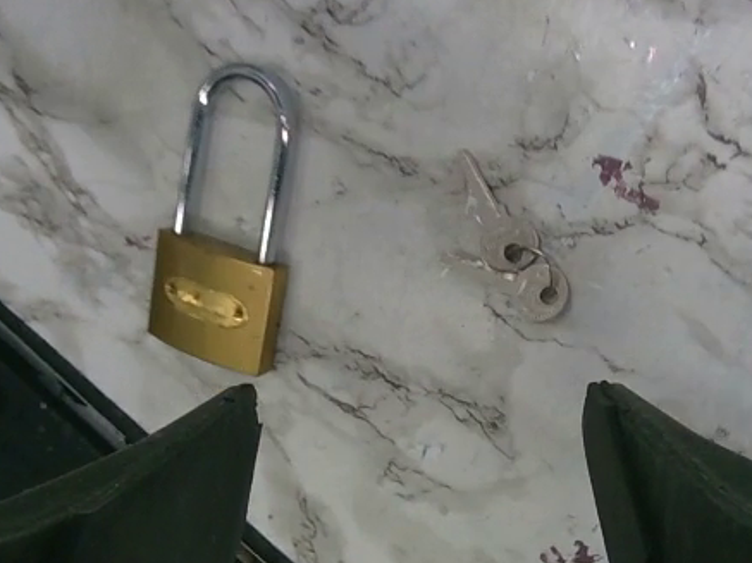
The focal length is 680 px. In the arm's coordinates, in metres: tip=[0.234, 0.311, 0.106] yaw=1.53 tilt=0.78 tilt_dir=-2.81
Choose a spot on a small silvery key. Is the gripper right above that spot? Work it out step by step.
Small silvery key: pixel (511, 264)
Going straight down, the gripper lands at: (527, 328)
Error right in the picture ≈ -0.005 m
Error up in the picture ≈ 0.022 m
Picture right, in the arm's axes = (cos(yaw), sin(yaw)) = (cos(1.53), sin(1.53)) = (0.041, 0.999)
Picture up, in the arm's axes = (-sin(yaw), cos(yaw)) = (-0.999, 0.041)
Move = error right × picture right + error up × picture up = -0.005 × (0.041, 0.999) + 0.022 × (-0.999, 0.041) = (-0.022, -0.004) m
Target = tip + move = (0.234, 0.311) + (-0.022, -0.004) = (0.212, 0.307) m
Length of the move = √((-0.022)² + (-0.004)²) = 0.022 m
Lined up (within 0.02 m)? 0.022 ≥ 0.02, so no
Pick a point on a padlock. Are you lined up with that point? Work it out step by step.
Padlock: pixel (217, 293)
Going straight down, the gripper lands at: (527, 328)
Error right in the picture ≈ -0.118 m
Error up in the picture ≈ 0.011 m
Picture right, in the arm's axes = (cos(yaw), sin(yaw)) = (cos(1.53), sin(1.53)) = (0.041, 0.999)
Picture up, in the arm's axes = (-sin(yaw), cos(yaw)) = (-0.999, 0.041)
Move = error right × picture right + error up × picture up = -0.118 × (0.041, 0.999) + 0.011 × (-0.999, 0.041) = (-0.016, -0.117) m
Target = tip + move = (0.234, 0.311) + (-0.016, -0.117) = (0.218, 0.194) m
Length of the move = √((-0.016)² + (-0.117)²) = 0.118 m
Lined up (within 0.02 m)? 0.118 ≥ 0.02, so no
